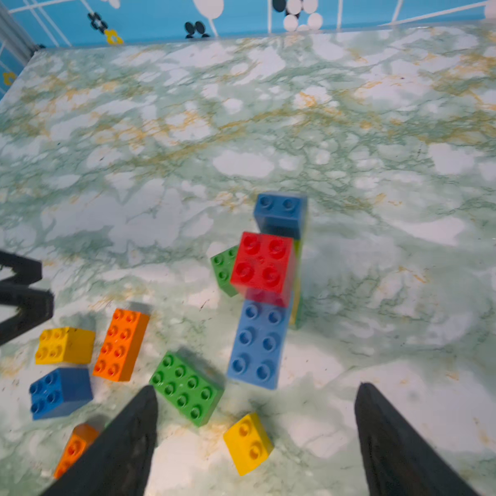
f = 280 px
Numbering them 1 and 2 from the right in this photo, which gets number 1, the small blue brick @ [62, 389] or the small green brick @ [189, 391]?
Answer: the small green brick
Would it be a mistake to describe the small green brick @ [189, 391] as being to the left of the small blue brick @ [62, 389] in this photo?
Answer: yes
